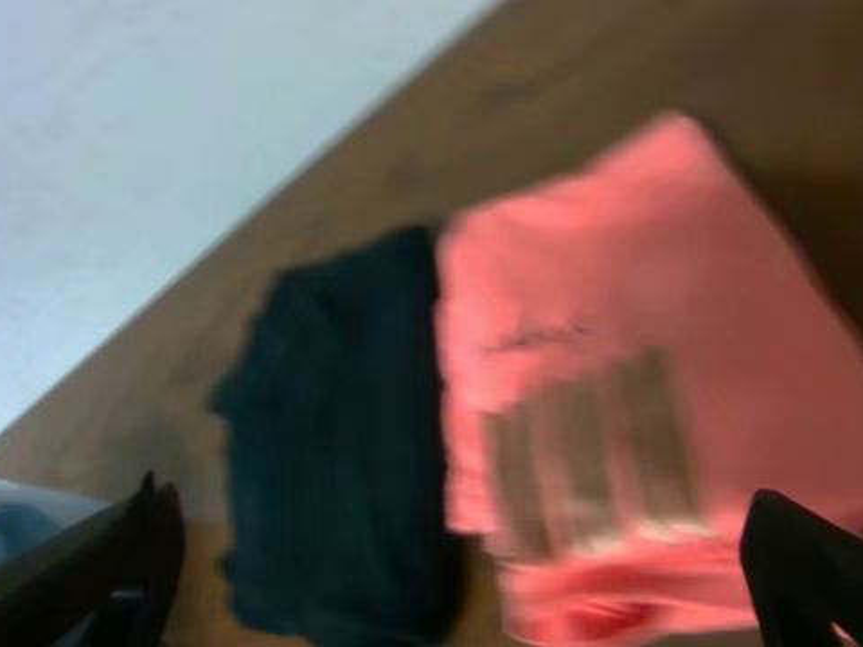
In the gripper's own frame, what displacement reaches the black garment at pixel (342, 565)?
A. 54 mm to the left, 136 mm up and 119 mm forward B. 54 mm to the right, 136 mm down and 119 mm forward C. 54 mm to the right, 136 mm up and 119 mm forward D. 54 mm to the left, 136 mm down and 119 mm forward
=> D
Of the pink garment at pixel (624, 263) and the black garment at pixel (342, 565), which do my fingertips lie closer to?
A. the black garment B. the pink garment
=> B
